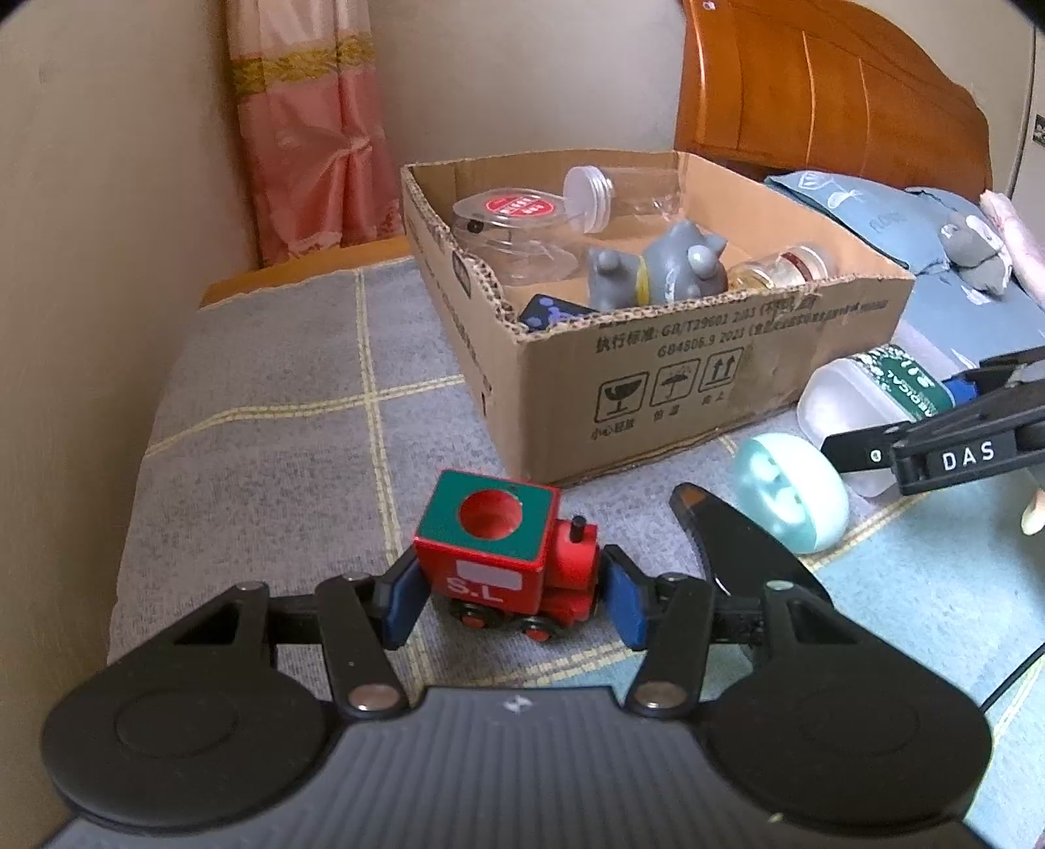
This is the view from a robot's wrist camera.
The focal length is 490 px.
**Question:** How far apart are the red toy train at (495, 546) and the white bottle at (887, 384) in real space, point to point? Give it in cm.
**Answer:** About 20.3 cm.

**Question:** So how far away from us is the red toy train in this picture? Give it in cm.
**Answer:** About 11.5 cm.

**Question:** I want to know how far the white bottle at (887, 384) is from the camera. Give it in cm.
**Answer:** About 18.4 cm.

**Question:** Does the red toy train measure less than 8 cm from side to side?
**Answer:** Yes.

